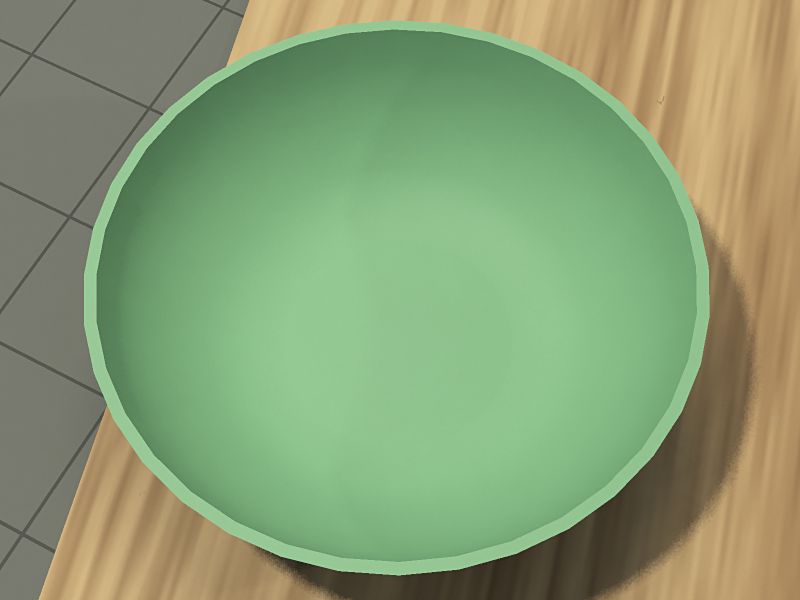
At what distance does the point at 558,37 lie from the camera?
44.1cm

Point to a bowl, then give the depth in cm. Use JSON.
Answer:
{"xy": [396, 297], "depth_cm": 39.7}

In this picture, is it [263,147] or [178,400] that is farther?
[263,147]

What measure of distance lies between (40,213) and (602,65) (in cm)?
16.7

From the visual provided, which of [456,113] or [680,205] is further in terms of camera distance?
[456,113]

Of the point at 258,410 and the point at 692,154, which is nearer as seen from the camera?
the point at 258,410

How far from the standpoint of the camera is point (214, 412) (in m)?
0.37

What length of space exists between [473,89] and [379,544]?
0.415ft

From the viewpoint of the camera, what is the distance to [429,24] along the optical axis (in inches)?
15.40

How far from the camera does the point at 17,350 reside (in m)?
0.40

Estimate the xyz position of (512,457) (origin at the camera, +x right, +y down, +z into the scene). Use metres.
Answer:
(0.028, 0.039, 0.373)

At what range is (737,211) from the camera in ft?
1.35

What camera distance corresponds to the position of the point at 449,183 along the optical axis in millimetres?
408

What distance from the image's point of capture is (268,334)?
39.2cm

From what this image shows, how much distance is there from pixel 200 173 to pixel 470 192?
7.3cm

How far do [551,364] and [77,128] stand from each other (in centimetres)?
15.4

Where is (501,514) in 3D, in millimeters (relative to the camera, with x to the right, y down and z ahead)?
(24, 51, 354)

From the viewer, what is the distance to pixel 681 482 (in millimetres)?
377
